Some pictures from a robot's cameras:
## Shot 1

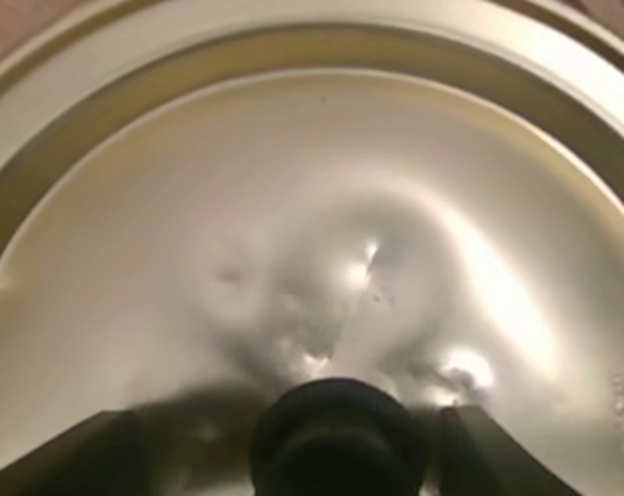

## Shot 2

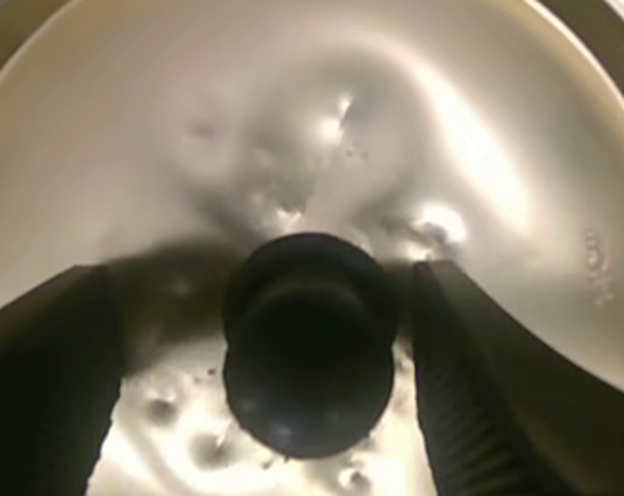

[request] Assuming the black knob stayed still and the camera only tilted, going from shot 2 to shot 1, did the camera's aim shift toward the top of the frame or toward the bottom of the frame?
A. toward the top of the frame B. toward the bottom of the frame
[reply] A
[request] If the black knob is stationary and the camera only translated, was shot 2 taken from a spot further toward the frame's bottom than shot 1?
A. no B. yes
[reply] B
